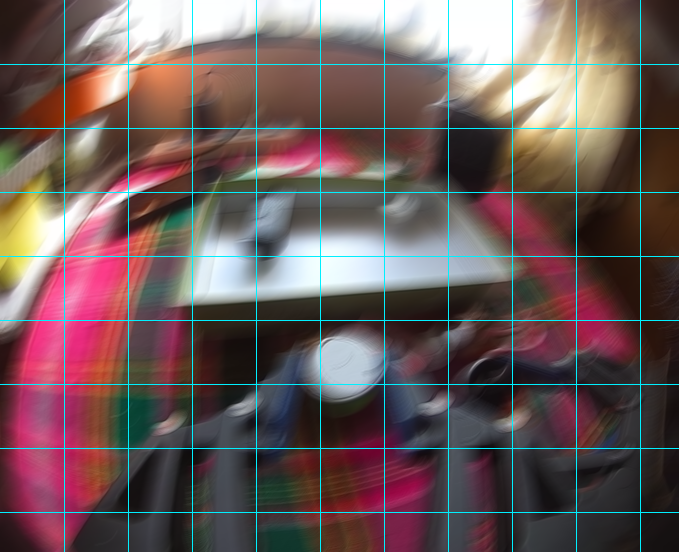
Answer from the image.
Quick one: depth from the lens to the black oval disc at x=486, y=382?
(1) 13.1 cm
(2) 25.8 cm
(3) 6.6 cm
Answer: 1
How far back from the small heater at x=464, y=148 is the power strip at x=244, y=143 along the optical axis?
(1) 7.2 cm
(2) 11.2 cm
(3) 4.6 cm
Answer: 1
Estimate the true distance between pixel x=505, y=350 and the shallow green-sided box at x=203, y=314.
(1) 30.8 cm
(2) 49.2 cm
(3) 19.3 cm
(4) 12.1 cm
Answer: 3
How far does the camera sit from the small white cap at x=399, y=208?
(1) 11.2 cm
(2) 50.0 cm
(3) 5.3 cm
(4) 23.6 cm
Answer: 4
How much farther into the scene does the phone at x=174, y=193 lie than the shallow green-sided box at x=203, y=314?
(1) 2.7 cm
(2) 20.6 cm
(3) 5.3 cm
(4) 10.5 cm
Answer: 4
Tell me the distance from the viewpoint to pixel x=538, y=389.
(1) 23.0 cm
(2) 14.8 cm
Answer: 2
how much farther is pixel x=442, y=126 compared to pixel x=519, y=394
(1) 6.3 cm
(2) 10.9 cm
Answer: 2
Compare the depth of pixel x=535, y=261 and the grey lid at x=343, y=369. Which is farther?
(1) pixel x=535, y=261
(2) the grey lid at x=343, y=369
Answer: 1
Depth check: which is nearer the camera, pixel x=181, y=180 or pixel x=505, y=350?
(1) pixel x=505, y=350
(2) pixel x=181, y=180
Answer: 1
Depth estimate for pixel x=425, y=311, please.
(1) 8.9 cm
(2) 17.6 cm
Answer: 2
